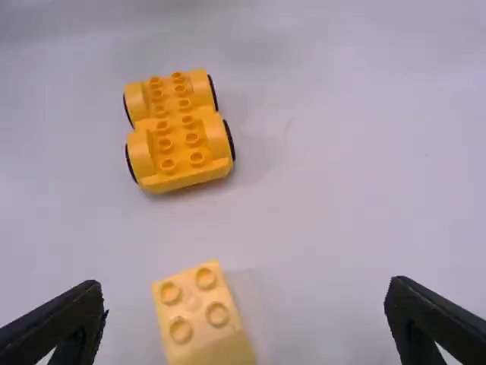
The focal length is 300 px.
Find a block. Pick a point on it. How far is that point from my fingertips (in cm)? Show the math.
Where the fingertips would meet: at (246, 295), depth ≈ 9.5 cm
Block: at (199, 315), depth ≈ 12.1 cm
Forward = object depth - fingertip depth = 12.1 - 9.5 = 2.6 cm
Right of the fingertips ≈ -1.9 cm
Down from the fingertips ≈ 1.8 cm
Total distance = sqrt(forward^2 + right^2 + down^2) = sqrt(2.6^2 + (-1.9)^2 + 1.8^2) = 3.7 cm
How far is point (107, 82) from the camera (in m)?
0.250
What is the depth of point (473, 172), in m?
0.179
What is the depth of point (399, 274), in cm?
14.7
